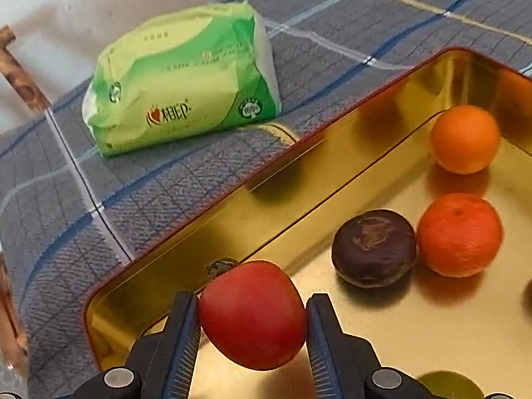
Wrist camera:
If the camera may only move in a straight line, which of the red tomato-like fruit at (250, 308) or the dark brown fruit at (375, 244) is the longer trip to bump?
The dark brown fruit.
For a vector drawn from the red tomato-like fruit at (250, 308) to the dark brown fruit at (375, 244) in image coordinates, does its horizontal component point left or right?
Right.
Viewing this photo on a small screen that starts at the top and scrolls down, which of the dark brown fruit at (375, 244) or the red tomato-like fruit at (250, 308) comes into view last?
The red tomato-like fruit.
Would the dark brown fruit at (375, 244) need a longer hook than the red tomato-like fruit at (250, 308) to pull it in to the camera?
Yes.
